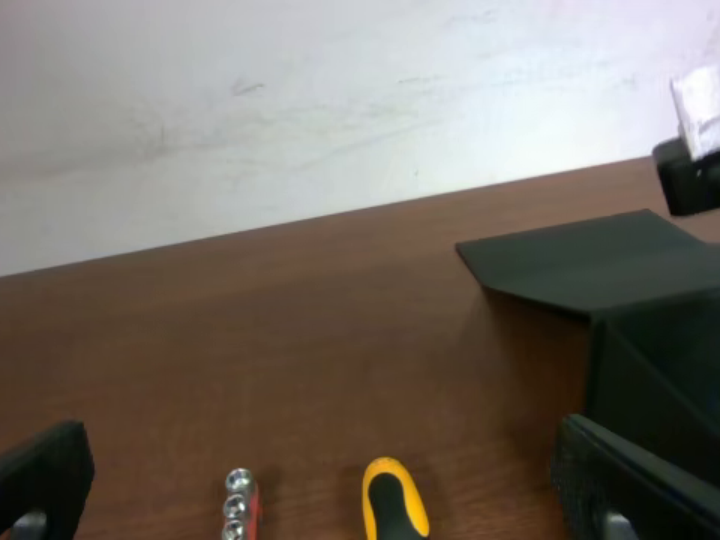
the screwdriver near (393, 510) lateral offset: 34 millimetres right
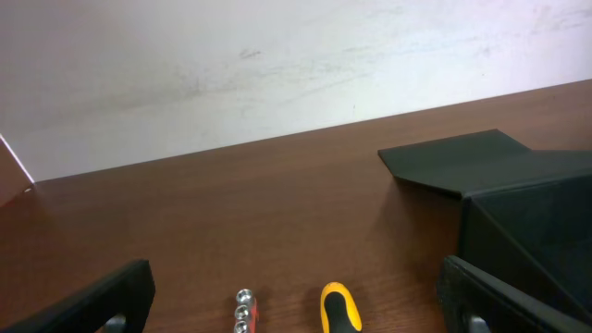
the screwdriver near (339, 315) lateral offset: 34 millimetres right
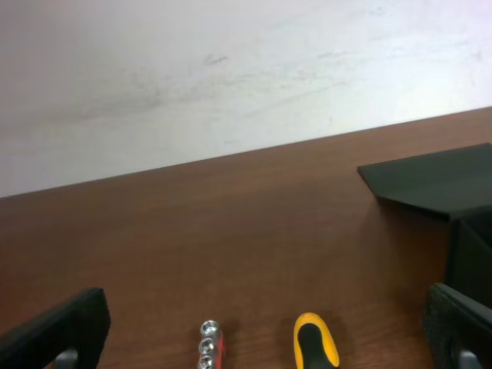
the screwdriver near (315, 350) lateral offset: 34 millimetres right
